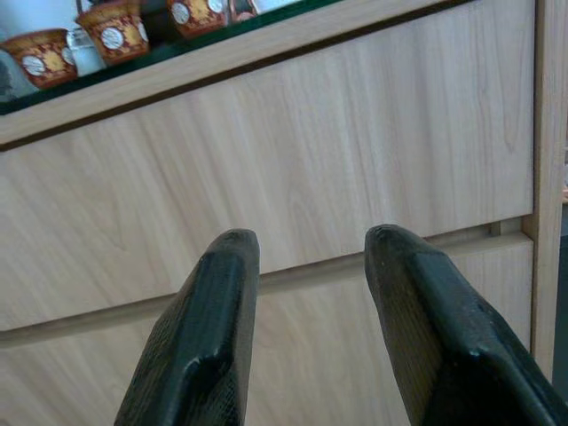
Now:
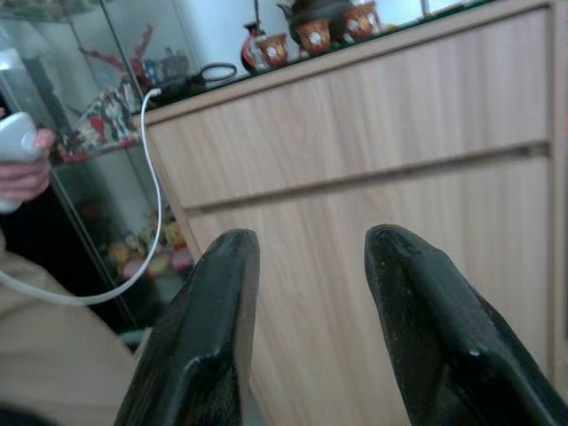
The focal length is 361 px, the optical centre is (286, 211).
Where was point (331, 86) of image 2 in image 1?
[149, 135]
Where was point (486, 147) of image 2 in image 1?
[434, 229]
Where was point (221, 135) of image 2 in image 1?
out of view
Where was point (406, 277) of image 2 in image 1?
on the gripper
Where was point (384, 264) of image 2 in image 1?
on the gripper
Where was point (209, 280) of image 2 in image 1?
on the gripper
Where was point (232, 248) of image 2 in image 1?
on the gripper
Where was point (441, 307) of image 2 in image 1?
on the gripper
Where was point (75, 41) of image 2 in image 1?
out of view
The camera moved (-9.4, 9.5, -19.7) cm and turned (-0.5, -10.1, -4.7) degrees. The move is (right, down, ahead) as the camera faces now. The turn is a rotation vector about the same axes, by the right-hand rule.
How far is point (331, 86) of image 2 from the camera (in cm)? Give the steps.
In image 1: (149, 135)
Lens distortion: small
Corrected for the turn = (149, 135) rotated by (0.5, 10.1, 4.7) degrees = (224, 127)
Shift in x = 224 - 331 = -107 px
Pixels from centre = 224 - 286 = -62 px
Depth = (focal length * move right - pixels from centre * move ahead) / shift = (361 * (-9.4) - (-62) * (-19.7)) / (-107) = (-3393.4 - 1221.4) / (-107) = -4614.8 / (-107) = 43.1 cm
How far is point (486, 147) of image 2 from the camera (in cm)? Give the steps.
In image 1: (434, 229)
Lens distortion: small
Corrected for the turn = (434, 229) rotated by (0.5, 10.1, 4.7) degrees = (513, 243)
Shift in y = 243 - 147 = 96 px
Pixels from centre = 243 - 211 = 32 px
Depth = (focal length * move down - pixels from centre * move ahead) / shift = (361 * 9.5 - 32 * (-19.7)) / 96 = (3429.5 - (-630.4)) / 96 = 4059.9 / 96 = 42.3 cm
